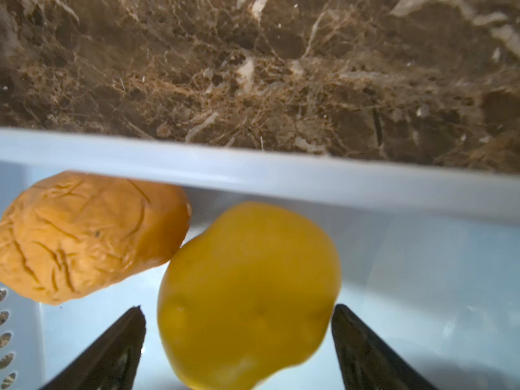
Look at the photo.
Measured sideways from the fingers, the position of the basket @ <447, 287> is 103 millimetres right.
The approach-axis offset between the TCP and the basket @ <447, 287> is 15 millimetres.
The horizontal and vertical correction to target the wrinkly orange potato @ <85, 229> is 56 millimetres left and 41 millimetres up.
